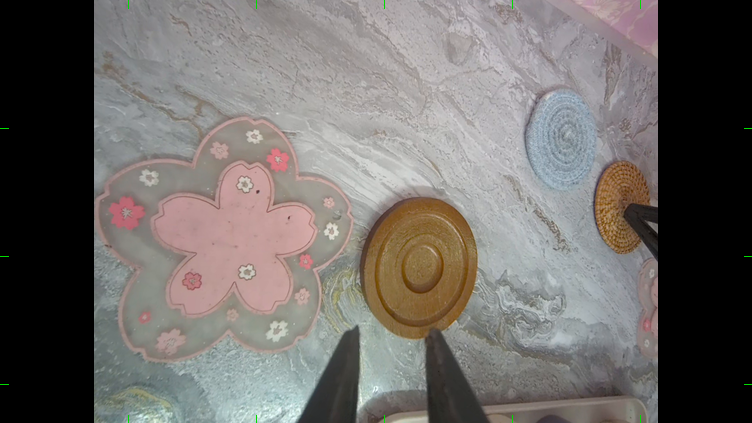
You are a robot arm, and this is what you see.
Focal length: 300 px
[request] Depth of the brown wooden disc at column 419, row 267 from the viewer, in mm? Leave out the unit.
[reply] 254
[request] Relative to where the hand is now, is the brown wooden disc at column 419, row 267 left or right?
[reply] right
